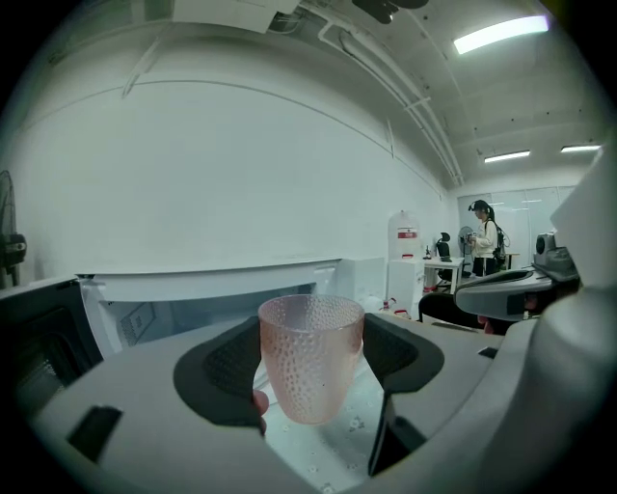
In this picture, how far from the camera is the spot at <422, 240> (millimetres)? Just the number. 1921
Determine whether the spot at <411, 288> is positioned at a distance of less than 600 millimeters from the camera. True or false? False
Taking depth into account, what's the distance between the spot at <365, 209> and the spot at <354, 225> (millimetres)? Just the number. 213
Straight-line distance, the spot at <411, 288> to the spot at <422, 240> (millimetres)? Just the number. 1216
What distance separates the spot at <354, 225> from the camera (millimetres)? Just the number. 1123
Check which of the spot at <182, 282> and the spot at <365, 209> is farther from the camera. spot at <365, 209>
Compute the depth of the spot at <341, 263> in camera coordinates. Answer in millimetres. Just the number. 212
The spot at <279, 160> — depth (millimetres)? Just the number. 804
